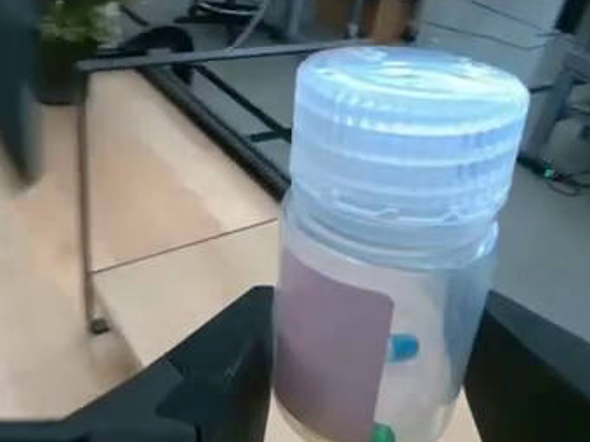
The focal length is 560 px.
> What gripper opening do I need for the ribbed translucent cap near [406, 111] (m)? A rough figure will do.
I'd say 0.03 meters.
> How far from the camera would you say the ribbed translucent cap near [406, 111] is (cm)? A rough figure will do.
The ribbed translucent cap near [406, 111] sits about 7 centimeters away.
